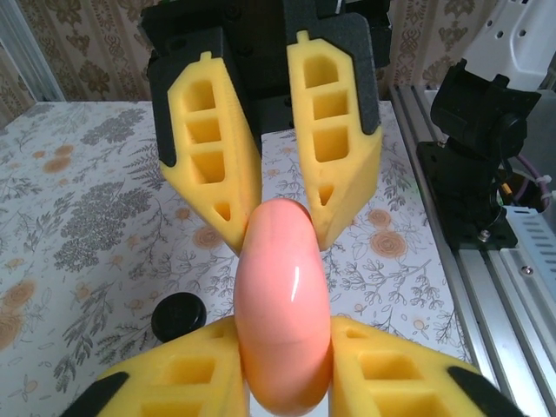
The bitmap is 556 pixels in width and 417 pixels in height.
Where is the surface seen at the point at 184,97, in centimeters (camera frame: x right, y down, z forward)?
(-3.2, -3.6, 11.1)

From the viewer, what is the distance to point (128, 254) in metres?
0.380

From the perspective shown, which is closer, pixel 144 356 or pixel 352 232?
pixel 144 356

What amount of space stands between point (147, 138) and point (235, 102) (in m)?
0.495

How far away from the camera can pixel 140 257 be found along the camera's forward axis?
37.6cm

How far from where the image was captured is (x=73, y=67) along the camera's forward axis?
27.72 inches

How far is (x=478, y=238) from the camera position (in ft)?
1.191

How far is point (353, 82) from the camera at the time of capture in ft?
0.330

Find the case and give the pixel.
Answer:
[282, 294]

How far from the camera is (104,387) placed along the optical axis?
5.8 centimetres

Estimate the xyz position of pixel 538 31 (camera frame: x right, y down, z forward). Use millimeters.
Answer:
(214, -148, 280)

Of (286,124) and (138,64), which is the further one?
(138,64)

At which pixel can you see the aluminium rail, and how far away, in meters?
[499, 279], 0.336 meters

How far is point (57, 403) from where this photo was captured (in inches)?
10.63

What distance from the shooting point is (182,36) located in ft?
0.393

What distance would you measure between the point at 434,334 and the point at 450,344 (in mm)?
14

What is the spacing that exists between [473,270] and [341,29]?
0.324 meters

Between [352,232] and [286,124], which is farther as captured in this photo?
[352,232]

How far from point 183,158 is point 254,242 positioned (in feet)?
0.145

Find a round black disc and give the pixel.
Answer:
(177,316)
